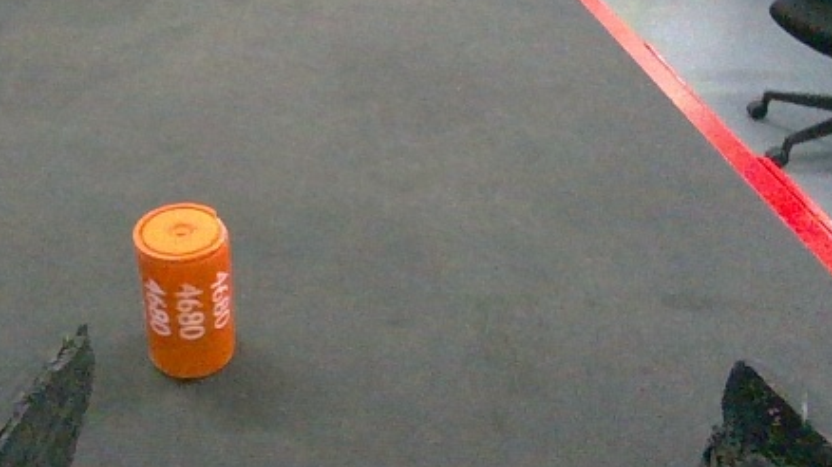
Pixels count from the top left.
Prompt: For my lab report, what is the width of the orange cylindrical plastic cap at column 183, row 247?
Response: about 4.4 cm

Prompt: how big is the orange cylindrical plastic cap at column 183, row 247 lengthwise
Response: about 8.9 cm

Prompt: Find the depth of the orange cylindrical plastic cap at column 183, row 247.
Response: about 35.6 cm

